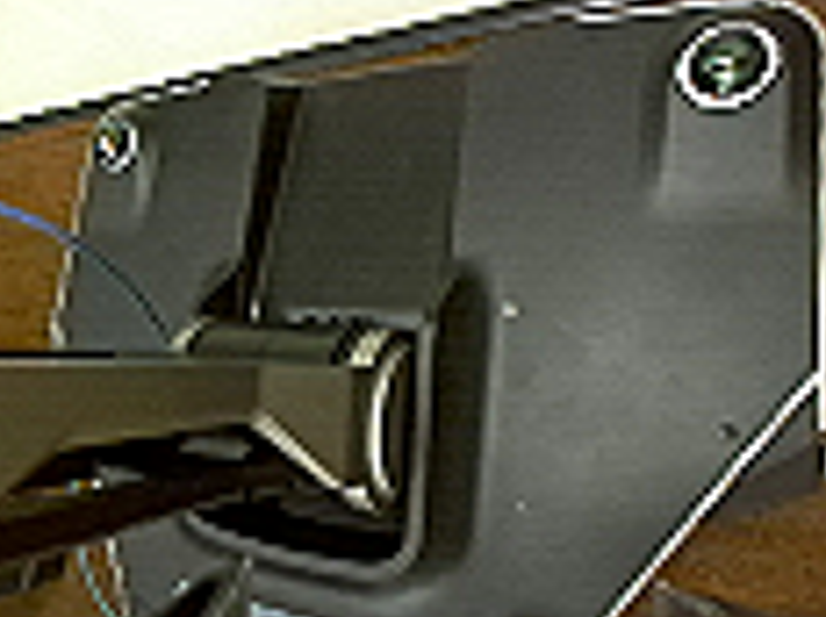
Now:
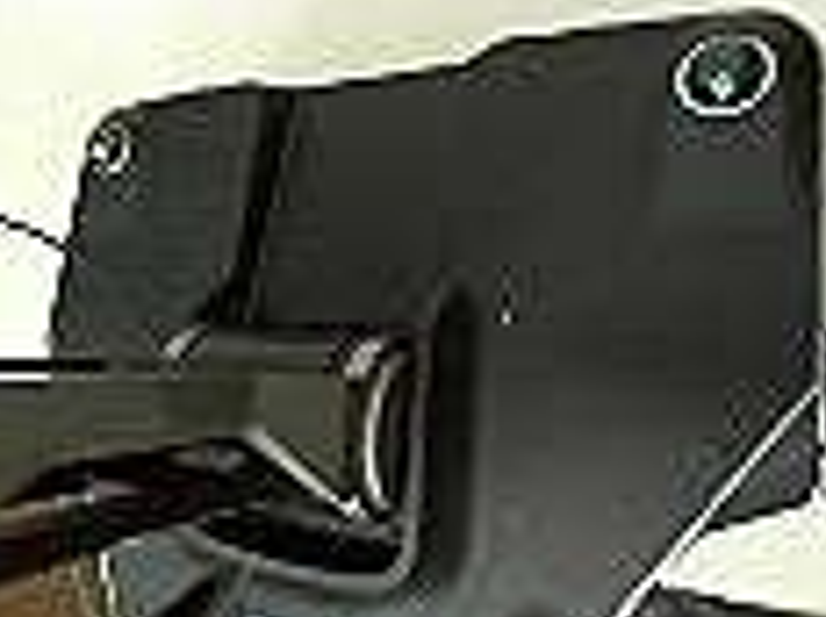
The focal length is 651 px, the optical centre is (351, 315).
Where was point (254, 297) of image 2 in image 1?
[261, 290]
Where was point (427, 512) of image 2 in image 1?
[432, 500]
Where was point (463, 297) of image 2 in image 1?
[464, 290]
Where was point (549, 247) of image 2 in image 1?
[551, 239]
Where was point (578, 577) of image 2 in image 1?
[580, 564]
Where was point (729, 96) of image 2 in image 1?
[729, 89]
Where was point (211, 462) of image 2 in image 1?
[218, 449]
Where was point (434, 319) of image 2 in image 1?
[436, 312]
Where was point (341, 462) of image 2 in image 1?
[346, 449]
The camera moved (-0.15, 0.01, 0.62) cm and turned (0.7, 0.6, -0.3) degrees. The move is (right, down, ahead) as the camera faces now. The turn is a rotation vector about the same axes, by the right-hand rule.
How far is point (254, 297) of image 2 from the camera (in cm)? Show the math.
Match in image 1: (261, 290)
Lens distortion: small
With the camera's turn undone = (261, 290) rotated by (-0.7, -0.6, 0.3) degrees = (254, 297)
Shift in x = 254 - 254 = 0 px, too small to triangulate
Estimated depth: about 58.5 cm
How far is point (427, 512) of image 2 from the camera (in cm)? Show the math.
Match in image 1: (432, 500)
Lens distortion: small
With the camera's turn undone = (432, 500) rotated by (-0.7, -0.6, 0.3) degrees = (424, 509)
Shift in x = 424 - 427 = -3 px, too small to triangulate
Estimated depth: about 42.7 cm
